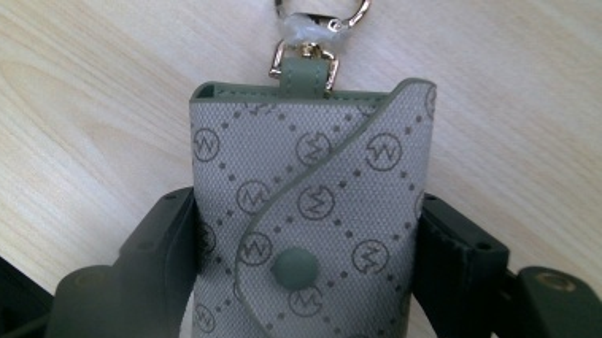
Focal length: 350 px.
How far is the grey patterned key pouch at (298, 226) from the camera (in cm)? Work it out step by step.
Physical span: about 5.1 cm
Endpoints: (200, 226), (415, 226)
Span in pixels = 415 - 200 = 215 px
Depth = focal length * physical span / span in pixels = 350 * 5.1 / 215 = 8.3 cm
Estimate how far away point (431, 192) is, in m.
0.119
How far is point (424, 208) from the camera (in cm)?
8.6
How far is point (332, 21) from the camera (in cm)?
10.5
